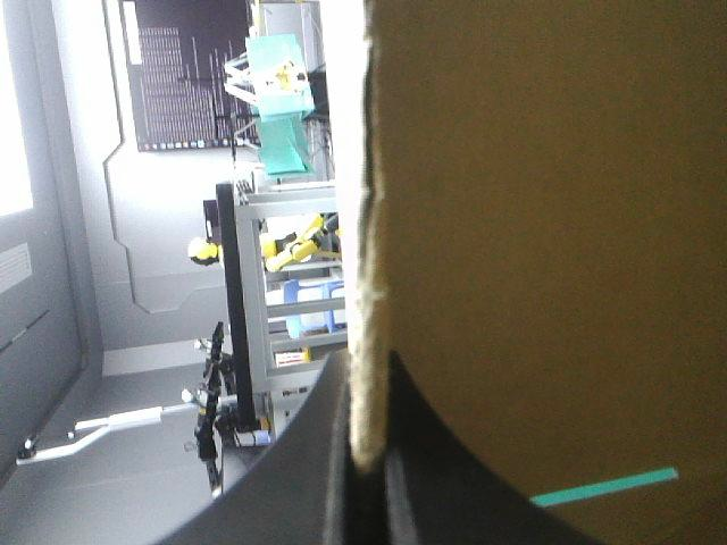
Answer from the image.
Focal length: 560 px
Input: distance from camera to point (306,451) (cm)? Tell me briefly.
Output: Point (306,451) sits 7.9 cm from the camera.
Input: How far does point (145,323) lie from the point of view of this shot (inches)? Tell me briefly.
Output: Relative to the camera, point (145,323) sits at a depth of 202.5 in.
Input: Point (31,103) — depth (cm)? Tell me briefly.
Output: Point (31,103) lies at roughly 440.2 cm from the camera.
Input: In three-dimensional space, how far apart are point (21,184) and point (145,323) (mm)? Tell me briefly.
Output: In the real scene, point (21,184) and point (145,323) are separated by 1581 mm, point to point.
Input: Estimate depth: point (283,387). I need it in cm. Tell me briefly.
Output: The distance between the lens and point (283,387) is 196.1 cm.
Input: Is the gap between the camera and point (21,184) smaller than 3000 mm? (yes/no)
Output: no
